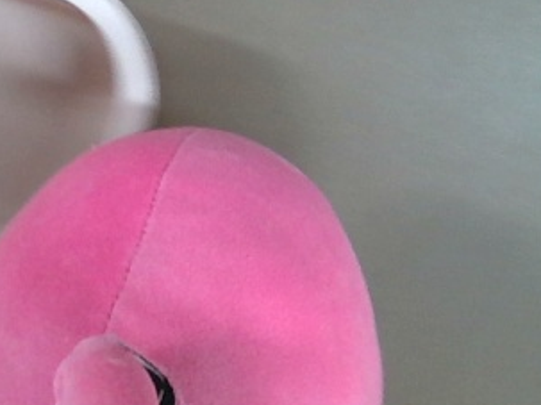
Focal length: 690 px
### In this picture, how far from the camera is the spot at pixel [472, 179]?
[a] 11.4 inches
[b] 29.1 inches
[c] 18.2 inches
[d] 46.5 inches
[c] 18.2 inches

### The spot at pixel [311, 396] or the spot at pixel [102, 22], which one's closer?
[a] the spot at pixel [102, 22]
[b] the spot at pixel [311, 396]
[b] the spot at pixel [311, 396]

### So how much further back is the spot at pixel [418, 129] than the spot at pixel [13, 223], then?
[a] 30.1 inches
[b] 17.2 inches
[c] 52.6 inches
[d] 9.8 inches
[d] 9.8 inches

